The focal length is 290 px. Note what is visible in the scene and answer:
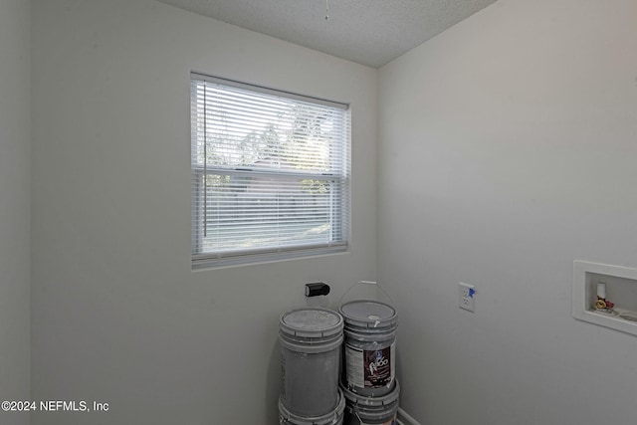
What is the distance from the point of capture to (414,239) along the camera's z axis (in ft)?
6.64

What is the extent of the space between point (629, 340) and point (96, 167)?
244 cm

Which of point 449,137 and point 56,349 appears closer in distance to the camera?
point 56,349

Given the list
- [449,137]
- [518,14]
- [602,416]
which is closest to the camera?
[602,416]

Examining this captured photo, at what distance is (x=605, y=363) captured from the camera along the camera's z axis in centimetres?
117

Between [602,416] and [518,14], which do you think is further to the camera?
[518,14]

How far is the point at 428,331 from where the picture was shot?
1.92 metres

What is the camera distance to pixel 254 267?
1.84m

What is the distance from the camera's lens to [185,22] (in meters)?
1.62

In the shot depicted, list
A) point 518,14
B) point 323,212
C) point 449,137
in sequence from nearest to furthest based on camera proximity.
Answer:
point 518,14
point 449,137
point 323,212

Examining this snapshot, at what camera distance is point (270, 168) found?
6.34ft

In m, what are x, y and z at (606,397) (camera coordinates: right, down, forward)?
(1.17, 0.75, 1.17)

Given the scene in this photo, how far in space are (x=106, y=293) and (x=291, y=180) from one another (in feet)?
4.04

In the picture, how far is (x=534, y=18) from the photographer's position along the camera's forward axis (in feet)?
4.49

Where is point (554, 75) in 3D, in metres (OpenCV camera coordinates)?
(1.07, -0.62, 1.30)

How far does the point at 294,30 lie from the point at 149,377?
7.15 feet

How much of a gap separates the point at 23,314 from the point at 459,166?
2.29 meters

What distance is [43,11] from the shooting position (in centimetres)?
131

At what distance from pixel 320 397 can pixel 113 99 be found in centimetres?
193

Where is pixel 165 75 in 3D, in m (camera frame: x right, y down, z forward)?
(-0.84, -0.75, 1.57)

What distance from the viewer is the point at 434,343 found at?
6.16ft

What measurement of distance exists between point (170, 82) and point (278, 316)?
1.55 metres
